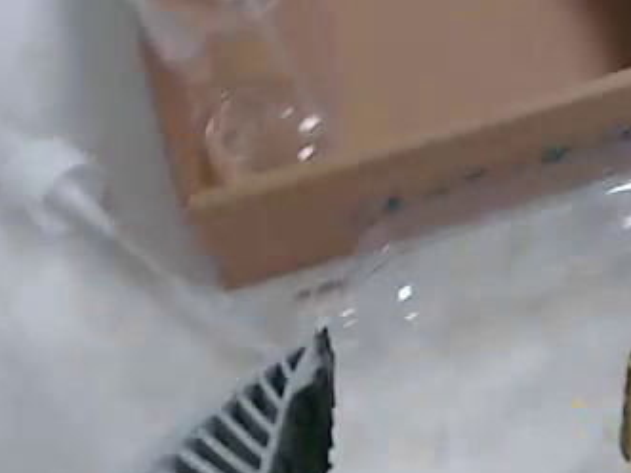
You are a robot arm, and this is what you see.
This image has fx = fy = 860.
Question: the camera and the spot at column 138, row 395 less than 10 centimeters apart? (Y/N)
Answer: N

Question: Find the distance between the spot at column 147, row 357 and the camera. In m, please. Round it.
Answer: approx. 0.25 meters

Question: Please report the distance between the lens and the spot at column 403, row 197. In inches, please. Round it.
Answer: approx. 9 inches

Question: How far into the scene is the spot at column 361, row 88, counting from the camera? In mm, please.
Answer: approx. 278 millimeters

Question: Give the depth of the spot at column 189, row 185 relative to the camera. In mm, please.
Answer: approx. 218 millimeters

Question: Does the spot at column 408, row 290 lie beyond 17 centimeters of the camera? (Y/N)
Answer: Y

